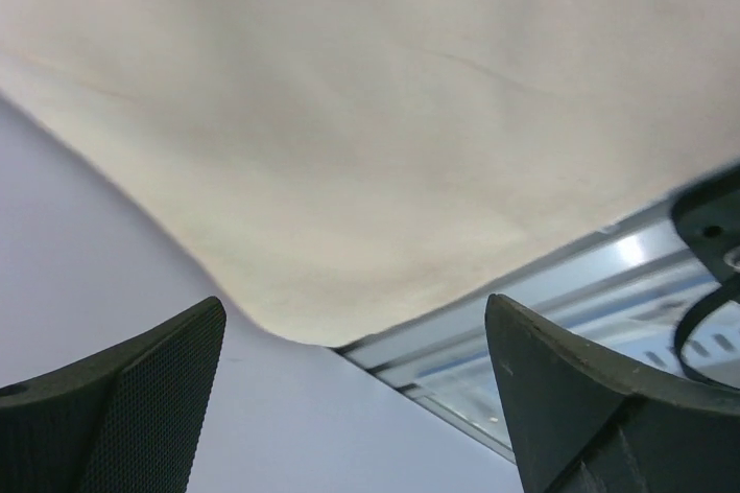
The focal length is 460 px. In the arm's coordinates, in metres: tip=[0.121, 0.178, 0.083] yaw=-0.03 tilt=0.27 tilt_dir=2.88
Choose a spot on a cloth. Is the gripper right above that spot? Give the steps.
Cloth: pixel (371, 146)
Spot straight below the gripper: (394, 170)
Gap right in the image: about -0.010 m
Gap up in the image: about 0.011 m
Image right, in the arm's axes = (cos(yaw), sin(yaw)) = (cos(-0.03), sin(-0.03)) = (1.000, -0.030)
Image up, in the arm's axes = (-sin(yaw), cos(yaw)) = (0.030, 1.000)
Move = gap right * image right + gap up * image up = -0.010 * (1.000, -0.030) + 0.011 * (0.030, 1.000) = (-0.010, 0.011) m
New position = tip + move = (0.121, 0.178) + (-0.010, 0.011) = (0.111, 0.189) m
Length of the move = sqrt((-0.010)^2 + 0.011^2) = 0.015 m
Lined up (within 0.02 m)? 0.015 < 0.02, so yes
